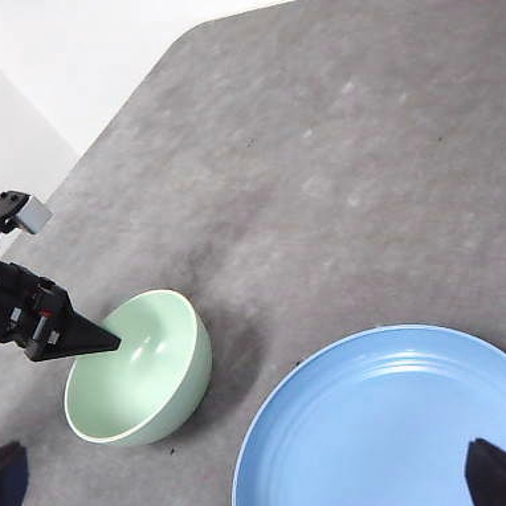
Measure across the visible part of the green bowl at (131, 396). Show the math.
Physical size ≈ 13.1 cm
Edge pixels: (94, 442), (191, 306)
Apparent size = sqrt((191 - 94)^2 + (442 - 306)^2) = 167 px
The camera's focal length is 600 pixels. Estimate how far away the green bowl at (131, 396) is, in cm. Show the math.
Depth = focal length * physical size / apparent size = 600 * 13.1 / 167 = 47.1 cm
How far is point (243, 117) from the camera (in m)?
0.72
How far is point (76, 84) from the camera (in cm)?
123.6
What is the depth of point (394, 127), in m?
0.56
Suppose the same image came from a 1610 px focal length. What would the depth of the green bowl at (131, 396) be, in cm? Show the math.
Depth = focal length * physical size / apparent size = 1610 * 13.1 / 167 = 126.3 cm
